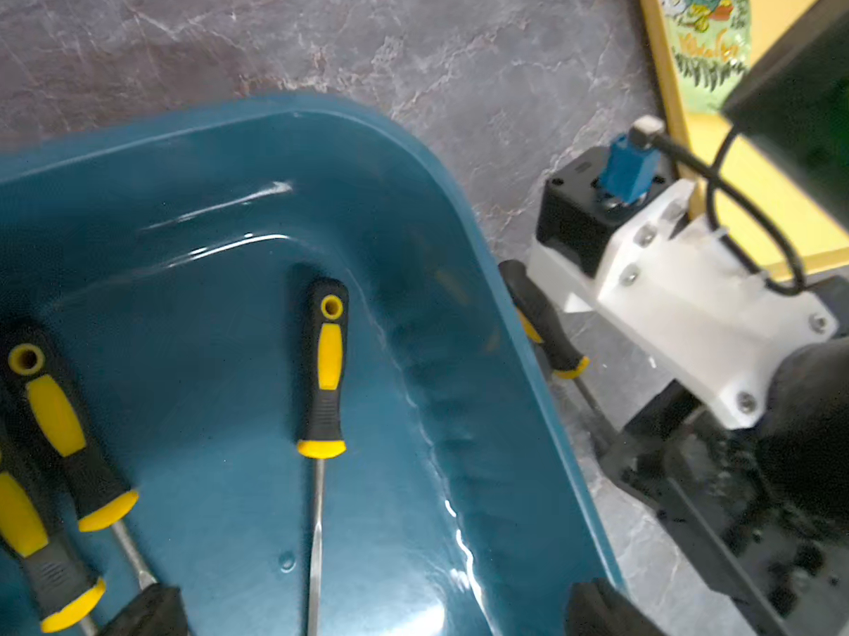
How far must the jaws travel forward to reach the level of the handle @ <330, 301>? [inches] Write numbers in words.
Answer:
Four inches
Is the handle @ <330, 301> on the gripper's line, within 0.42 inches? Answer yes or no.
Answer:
No
